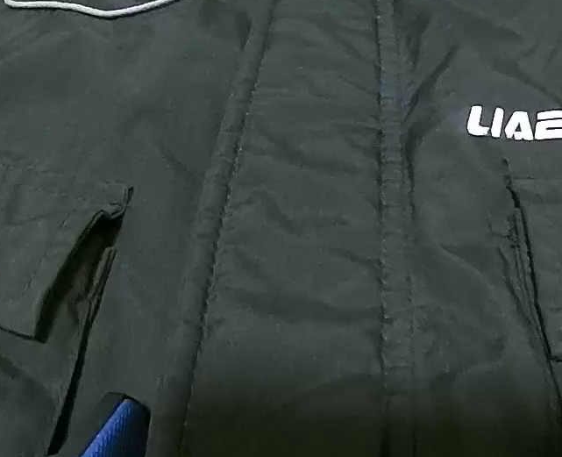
the spot at <532, 214> distance from viewpoint (meters) = 0.118
the spot at <255, 283> distance from the spot at <496, 353> (meters) = 0.052
sensor-to-spot at <255, 283> distance (meters) = 0.116
estimated depth of the spot at <549, 417> (meters) = 0.089
nearest to cam (the spot at <496, 353>|the spot at <124, 264>) = spot at <496, 353>
